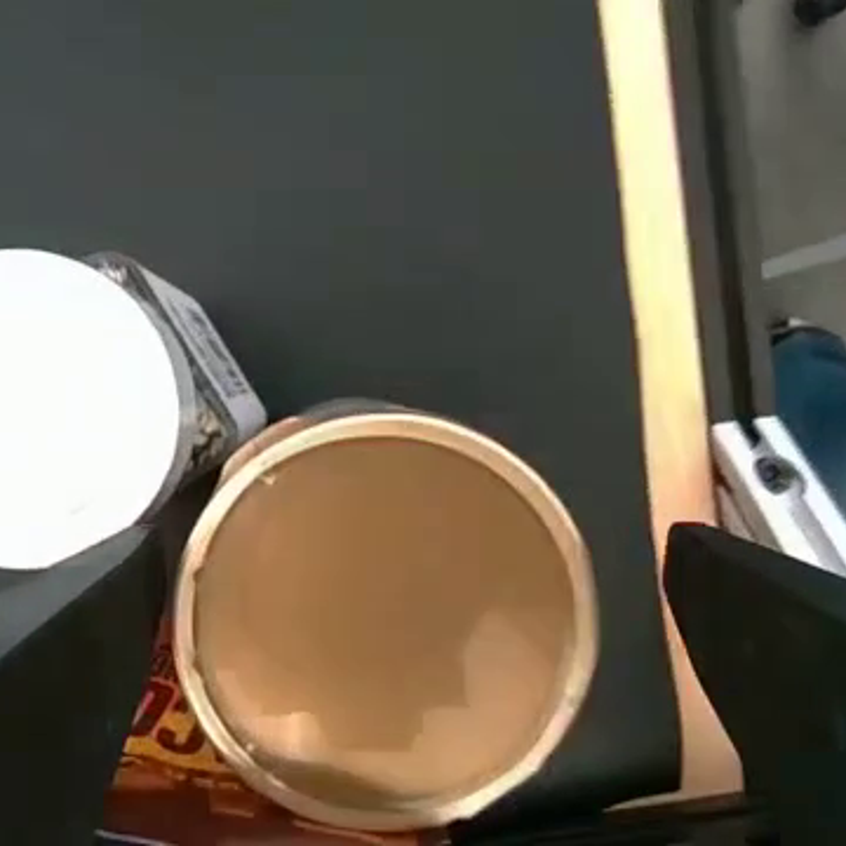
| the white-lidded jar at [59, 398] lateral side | Left |
